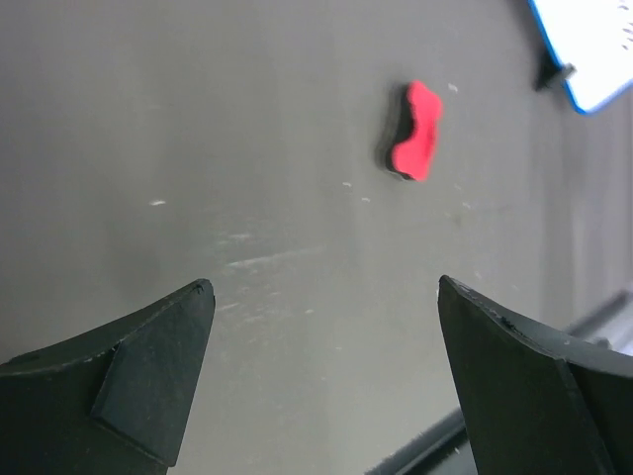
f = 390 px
Is it the case that the point at [77, 375] lies farther from the camera than the point at [414, 329]?
=> no
Which is further into the scene, the point at [173, 142] or the point at [314, 116]? Tell me briefly.
=> The point at [314, 116].
Let me check the distance from the point at [414, 329] to the point at [314, 116]. Measure in inches. No need to be exact. Tell me briefly.
=> Close to 8 inches.
Which is nearest the camera out of the point at [113, 172] and the point at [318, 305]? Tell me briefly.
=> The point at [113, 172] is closer to the camera.
Depth estimate for the point at [31, 95], please. Measure in inches. No need to be exact. Tell me briefly.
=> Estimated at 7 inches.
